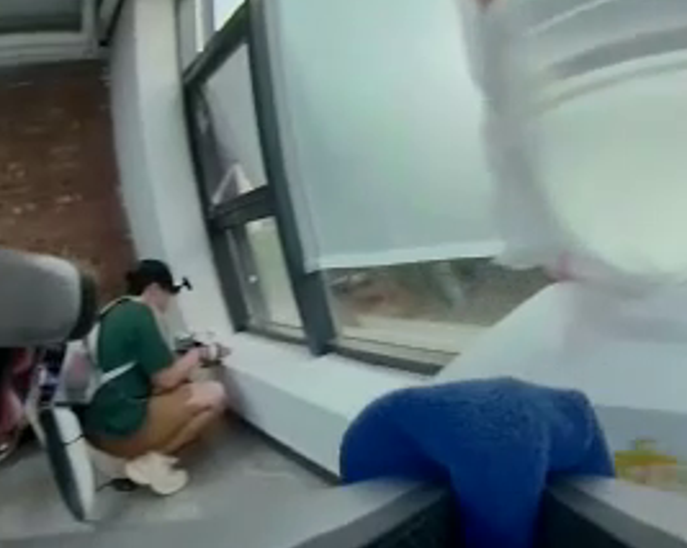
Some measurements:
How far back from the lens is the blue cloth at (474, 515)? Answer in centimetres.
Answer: approx. 8 cm
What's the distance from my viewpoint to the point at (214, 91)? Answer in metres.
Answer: approx. 2.21 m
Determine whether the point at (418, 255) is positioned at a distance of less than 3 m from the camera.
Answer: yes
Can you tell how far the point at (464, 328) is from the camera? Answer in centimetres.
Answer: approx. 128 cm
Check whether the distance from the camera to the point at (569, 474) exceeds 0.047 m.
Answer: yes
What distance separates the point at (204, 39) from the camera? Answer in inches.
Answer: approx. 88 in
